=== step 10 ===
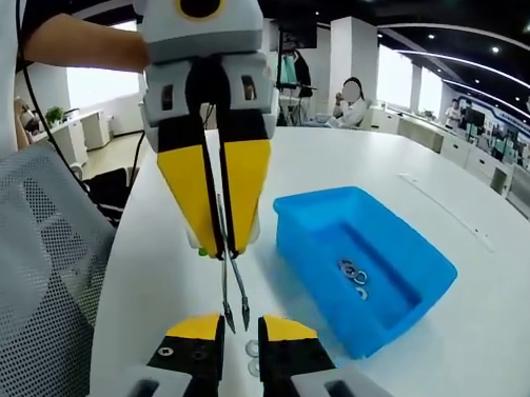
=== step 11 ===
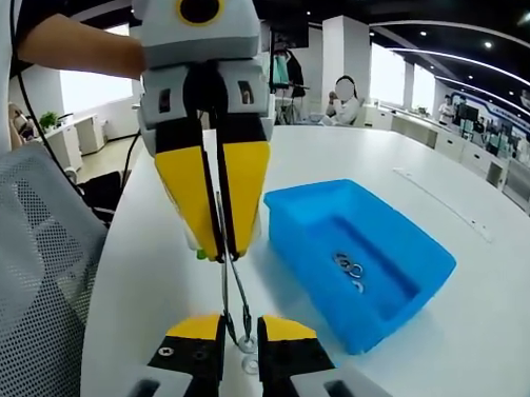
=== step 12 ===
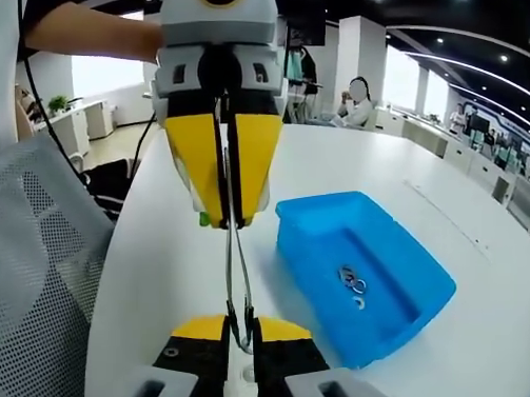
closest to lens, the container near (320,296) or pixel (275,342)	Pixel (275,342)
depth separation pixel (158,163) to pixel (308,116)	1.89 meters
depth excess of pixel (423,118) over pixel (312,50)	0.75 meters
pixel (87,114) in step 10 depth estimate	2.71 meters
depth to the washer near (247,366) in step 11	0.12 meters
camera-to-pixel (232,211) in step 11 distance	0.09 meters
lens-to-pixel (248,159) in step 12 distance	0.09 meters
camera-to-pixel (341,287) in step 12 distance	0.14 meters
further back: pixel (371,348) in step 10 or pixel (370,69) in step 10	Pixel (370,69) in step 10
